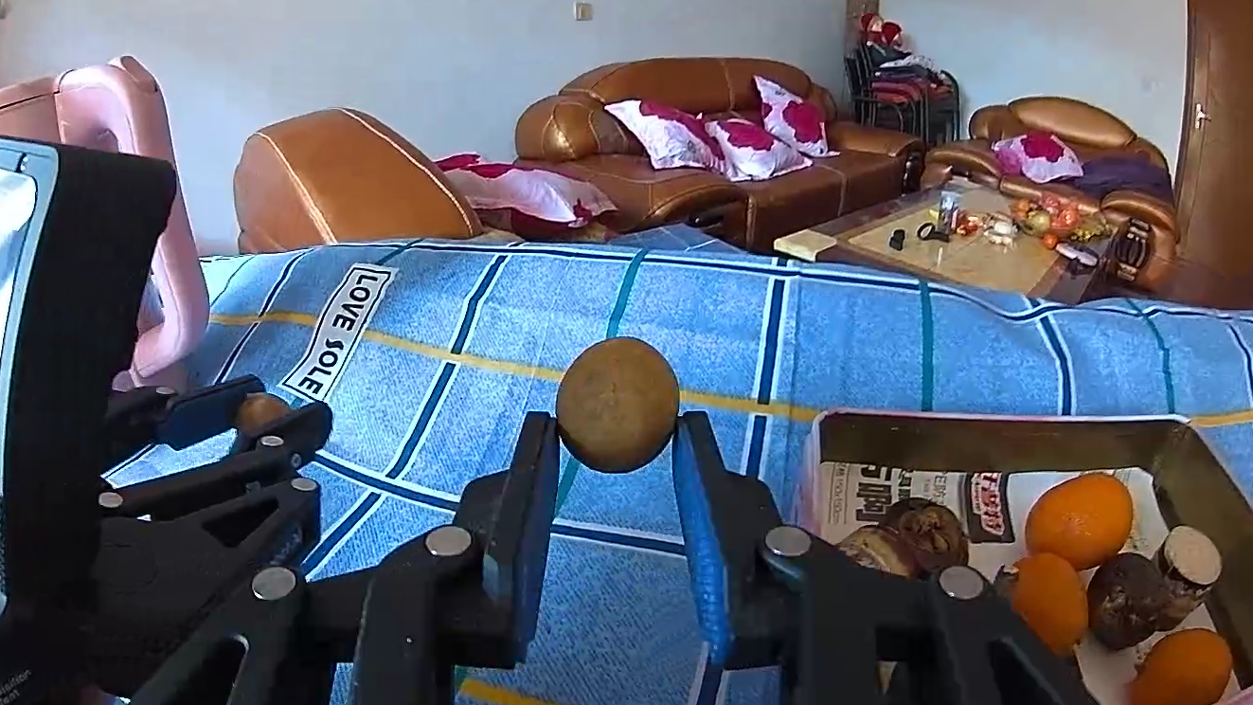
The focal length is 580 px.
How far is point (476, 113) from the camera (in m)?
2.380
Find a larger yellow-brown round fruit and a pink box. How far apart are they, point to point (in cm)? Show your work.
Larger yellow-brown round fruit: pixel (618, 404), depth ≈ 11.5 cm
Pink box: pixel (888, 427), depth ≈ 21.0 cm
Difference across the image ≈ 11.6 cm
Depth difference = 21.0 - 11.5 = 9.5 cm
Total distance = √(difference across the image² + depth difference²) = √(11.6² + 9.5²) = 15.0 cm
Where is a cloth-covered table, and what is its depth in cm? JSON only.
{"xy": [983, 347], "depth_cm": 24.5}
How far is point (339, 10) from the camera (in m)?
1.885
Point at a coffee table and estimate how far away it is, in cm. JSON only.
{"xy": [964, 243], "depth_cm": 143.4}
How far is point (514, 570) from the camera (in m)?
0.074
